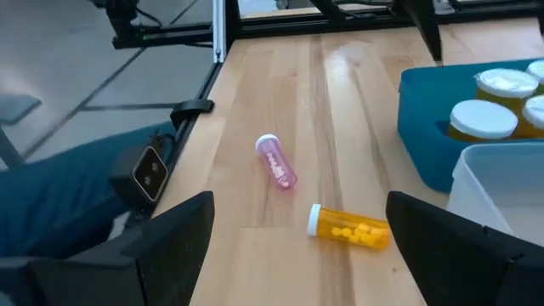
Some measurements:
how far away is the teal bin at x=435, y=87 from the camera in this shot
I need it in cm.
30.3
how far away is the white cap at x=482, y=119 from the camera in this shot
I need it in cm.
22.0
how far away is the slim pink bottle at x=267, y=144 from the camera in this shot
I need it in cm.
29.5
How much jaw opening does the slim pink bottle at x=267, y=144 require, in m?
0.022
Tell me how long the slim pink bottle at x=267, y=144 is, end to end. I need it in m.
0.065
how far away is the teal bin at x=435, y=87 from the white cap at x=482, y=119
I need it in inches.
3.7
